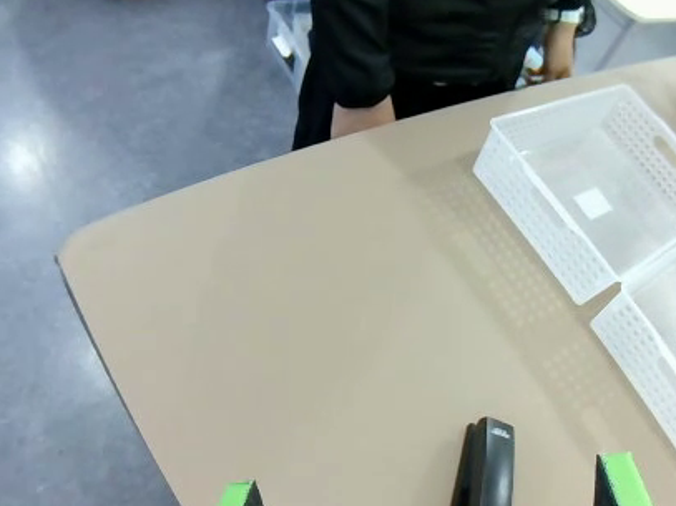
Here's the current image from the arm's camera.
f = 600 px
I want to know how far the point at (x=17, y=25) is from the camera. Report lengths in metres. Digits only. -> 1.86
I want to know how far the point at (x=166, y=423) is from the camera. Report lengths in metres. Digits only. -> 0.43
I want to know how far the point at (x=235, y=43) is from the camera. Report lengths in metres. Digits only. -> 2.03
I want to know how far the point at (x=339, y=261) is from the camera. Report lengths in metres. Digits only. -> 0.55
I want to know how far the point at (x=195, y=173) is from the camera. Report lengths in metres. Digits only. -> 1.68
I want to know how far the point at (x=213, y=58) is from the camera. Report lengths in metres. Digits only. -> 1.96
camera to the point at (x=622, y=204) distance pls
Report lengths in metres. Digits only. -> 0.71
The point at (x=235, y=43) is how far from the point at (x=166, y=423) (metres)? Digits only. -> 1.84
